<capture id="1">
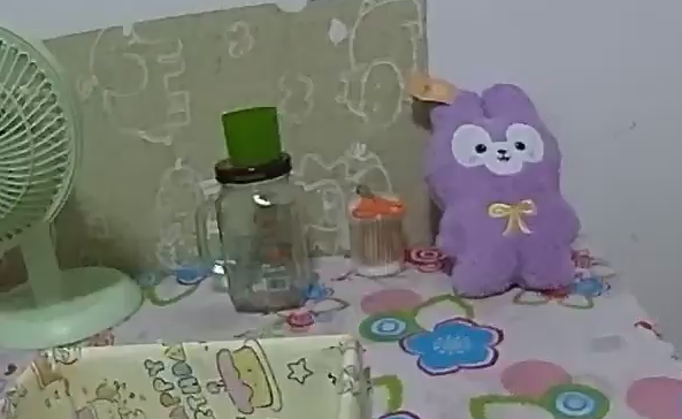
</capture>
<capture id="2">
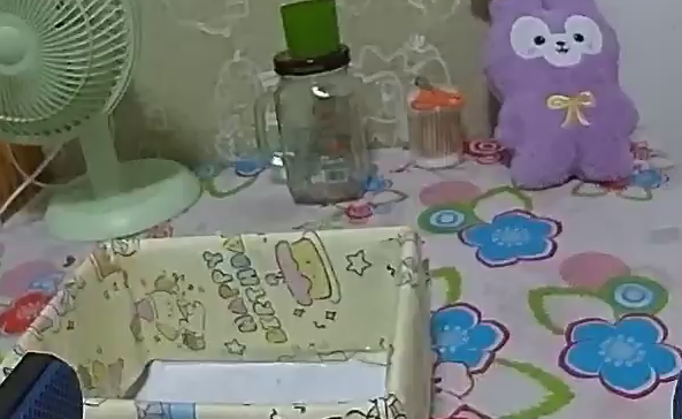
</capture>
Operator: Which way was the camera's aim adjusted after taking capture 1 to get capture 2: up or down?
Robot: down
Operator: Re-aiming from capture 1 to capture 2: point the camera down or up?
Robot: down
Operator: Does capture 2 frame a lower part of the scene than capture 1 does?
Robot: yes
